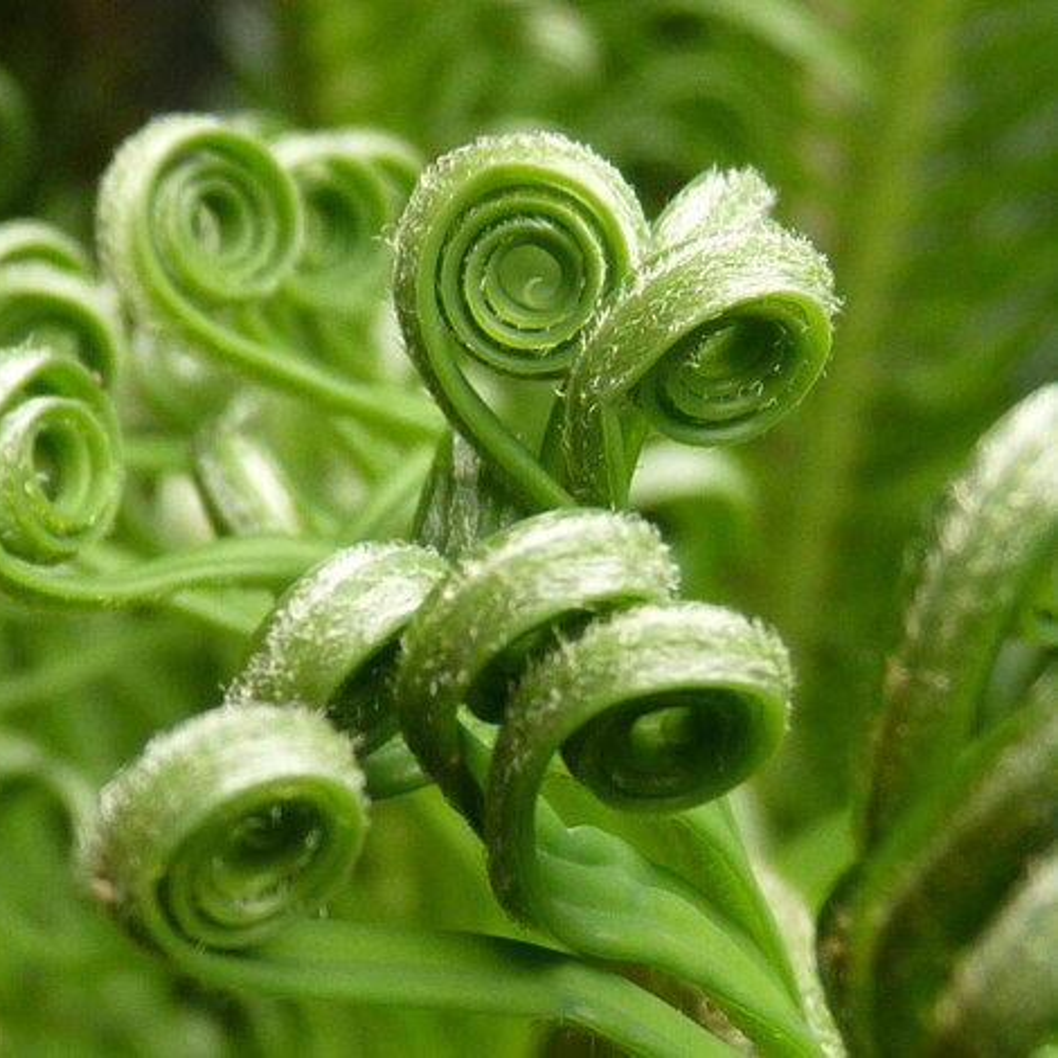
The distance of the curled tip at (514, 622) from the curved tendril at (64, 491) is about 4.9 cm.
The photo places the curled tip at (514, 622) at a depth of 17.3 cm.
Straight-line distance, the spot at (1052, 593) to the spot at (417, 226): 5.1 cm.
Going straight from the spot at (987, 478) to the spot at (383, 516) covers 5.9 cm.
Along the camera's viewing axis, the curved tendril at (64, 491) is 21.1 cm out.
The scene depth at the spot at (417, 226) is 19.2 cm.
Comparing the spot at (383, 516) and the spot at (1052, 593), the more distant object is the spot at (383, 516).
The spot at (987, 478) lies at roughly 19.1 cm from the camera.
